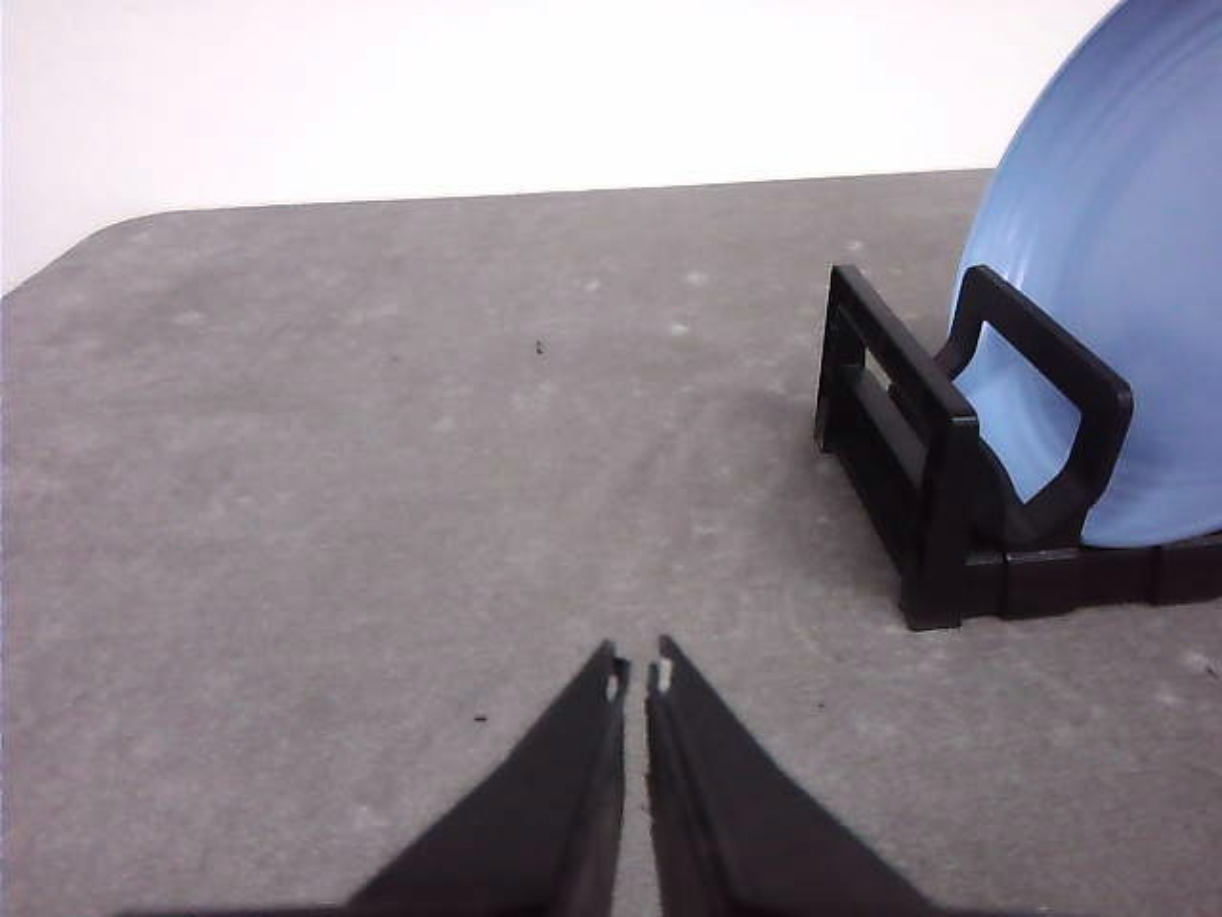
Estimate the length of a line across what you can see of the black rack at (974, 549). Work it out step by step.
Actual span ≈ 12.3 cm
Edges: (996, 274), (1032, 616)
Span in the image = √((1032 - 996)² + (616 - 274)²) = 344 px
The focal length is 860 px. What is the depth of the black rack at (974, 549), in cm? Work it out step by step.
Distance = focal length · actual span / span in the image = 860 · 12.3 / 344 = 30.8 cm
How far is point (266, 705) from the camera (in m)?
0.263
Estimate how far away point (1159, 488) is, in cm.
27.7
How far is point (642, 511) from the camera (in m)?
0.337
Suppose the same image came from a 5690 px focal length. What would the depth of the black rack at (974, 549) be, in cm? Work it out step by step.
Distance = focal length · actual span / span in the image = 5690 · 12.3 / 344 = 203.5 cm
